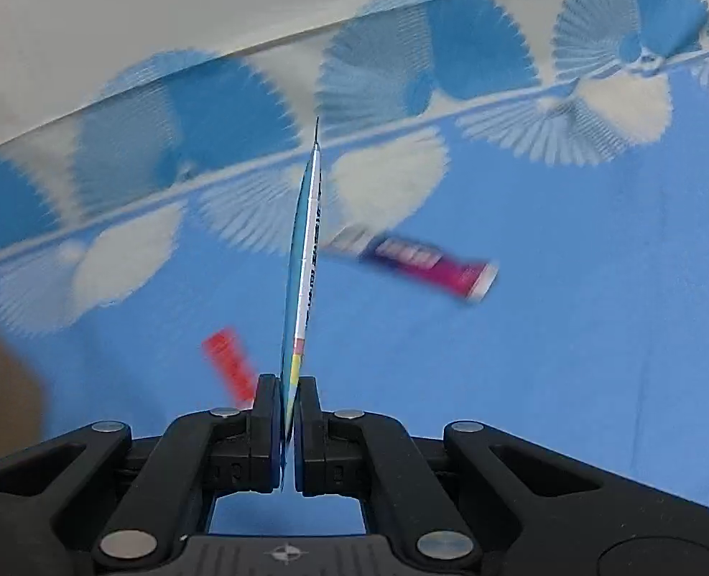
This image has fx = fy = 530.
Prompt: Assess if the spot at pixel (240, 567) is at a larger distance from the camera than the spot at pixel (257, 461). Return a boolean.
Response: False

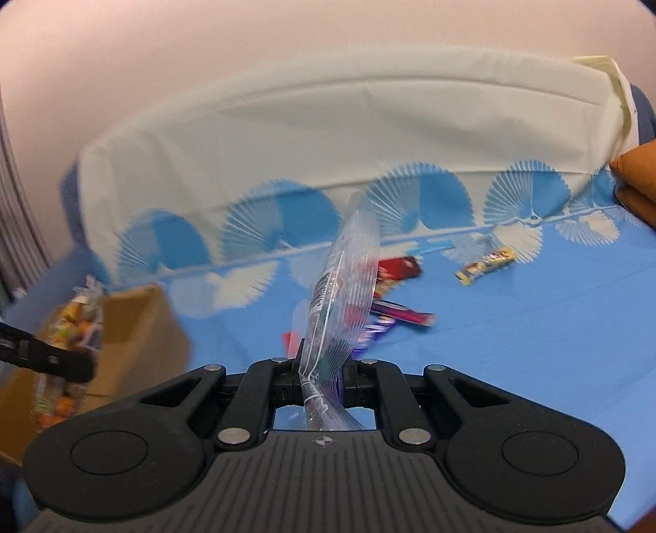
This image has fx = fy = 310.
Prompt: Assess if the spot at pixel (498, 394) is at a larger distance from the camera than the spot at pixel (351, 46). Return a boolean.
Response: False

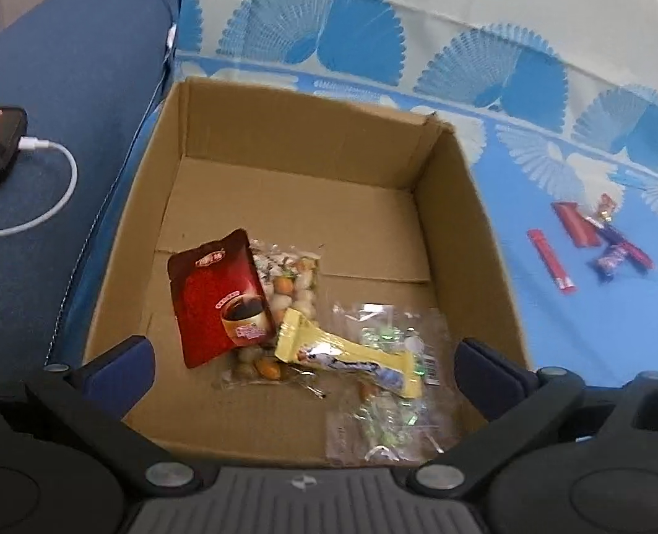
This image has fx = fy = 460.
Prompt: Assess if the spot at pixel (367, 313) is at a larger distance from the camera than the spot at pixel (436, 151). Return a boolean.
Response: False

